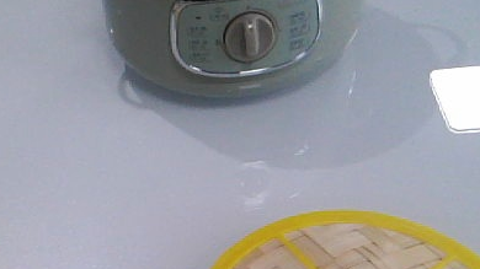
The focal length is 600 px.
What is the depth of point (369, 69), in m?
0.573
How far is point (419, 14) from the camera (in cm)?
61.7
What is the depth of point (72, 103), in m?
0.590
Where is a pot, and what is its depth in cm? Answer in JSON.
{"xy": [219, 14], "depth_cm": 46.8}
